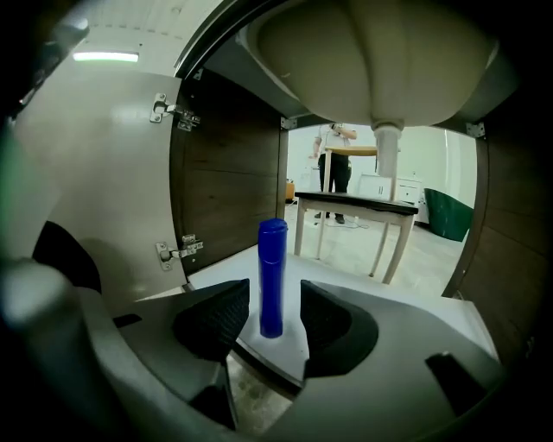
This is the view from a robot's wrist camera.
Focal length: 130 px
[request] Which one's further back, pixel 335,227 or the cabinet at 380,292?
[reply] Pixel 335,227
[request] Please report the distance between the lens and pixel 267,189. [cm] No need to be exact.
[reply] 47 cm
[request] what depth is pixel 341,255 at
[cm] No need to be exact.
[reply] 85 cm
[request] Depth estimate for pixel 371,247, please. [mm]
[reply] 955 mm
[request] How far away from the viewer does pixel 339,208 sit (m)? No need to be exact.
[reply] 0.37 m
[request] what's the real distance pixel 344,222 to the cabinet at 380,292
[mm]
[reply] 1600 mm
